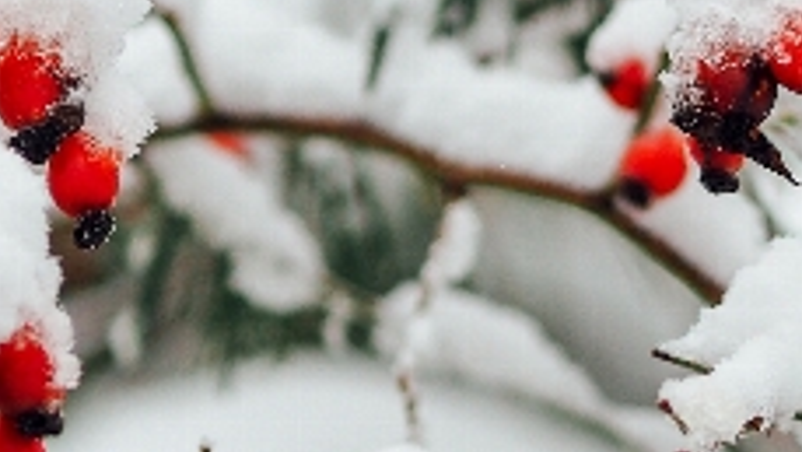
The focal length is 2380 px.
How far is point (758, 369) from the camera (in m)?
0.387
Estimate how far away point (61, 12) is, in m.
0.378
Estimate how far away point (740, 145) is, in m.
0.389
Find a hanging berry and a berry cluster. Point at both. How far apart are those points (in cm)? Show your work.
Hanging berry: at (33, 96), depth ≈ 37.1 cm
Berry cluster: at (26, 110), depth ≈ 37.1 cm
Gap in the image plane ≈ 0.2 cm
Depth gap = 37.1 − 37.1 = 0.0 cm
Distance = √(gap in the image plane² + depth gap²) = √(0.2² + 0.0²) = 0.2 cm
